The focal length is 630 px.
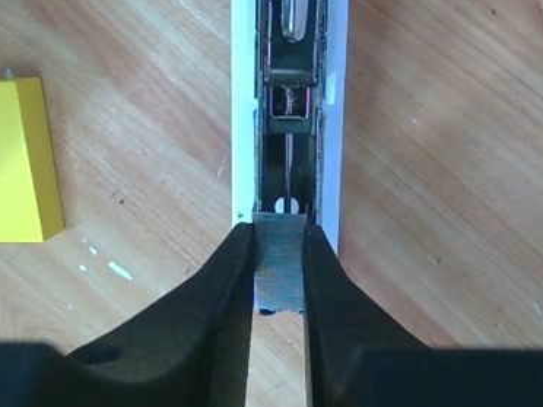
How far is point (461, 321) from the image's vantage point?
185mm

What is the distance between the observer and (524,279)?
17.6cm

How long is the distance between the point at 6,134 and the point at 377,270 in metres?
0.117

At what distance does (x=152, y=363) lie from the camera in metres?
0.072

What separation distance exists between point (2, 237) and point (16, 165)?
0.025 metres

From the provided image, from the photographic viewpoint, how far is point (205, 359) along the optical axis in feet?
0.254

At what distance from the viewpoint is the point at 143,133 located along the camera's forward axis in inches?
7.51

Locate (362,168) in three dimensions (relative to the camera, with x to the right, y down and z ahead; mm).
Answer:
(26, -10, 177)

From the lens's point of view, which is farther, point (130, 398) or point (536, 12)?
point (536, 12)

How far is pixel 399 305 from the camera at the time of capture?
0.617ft

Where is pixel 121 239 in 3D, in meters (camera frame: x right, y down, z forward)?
(-0.047, 0.011, 0.204)

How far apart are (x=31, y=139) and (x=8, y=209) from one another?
2.4cm

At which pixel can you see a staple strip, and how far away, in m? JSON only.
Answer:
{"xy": [279, 266], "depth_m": 0.146}

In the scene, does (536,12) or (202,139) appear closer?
(536,12)

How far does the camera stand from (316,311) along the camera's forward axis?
0.094 meters

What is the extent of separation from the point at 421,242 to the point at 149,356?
12.0 cm

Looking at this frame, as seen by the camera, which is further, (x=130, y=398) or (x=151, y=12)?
(x=151, y=12)

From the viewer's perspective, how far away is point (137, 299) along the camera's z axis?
210mm
